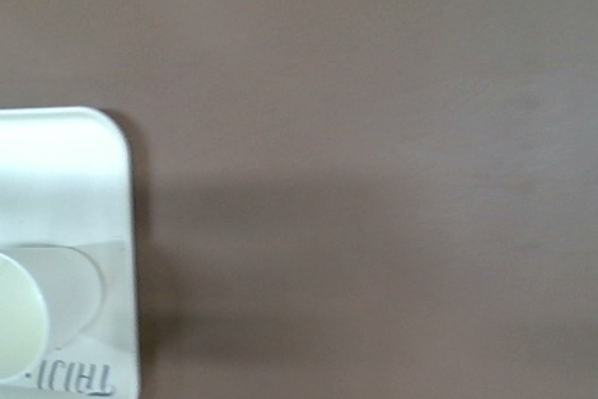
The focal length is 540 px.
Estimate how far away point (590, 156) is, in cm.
30.1
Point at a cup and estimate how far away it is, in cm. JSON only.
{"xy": [9, 307], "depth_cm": 31.3}
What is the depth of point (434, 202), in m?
0.322
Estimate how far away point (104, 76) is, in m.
0.353
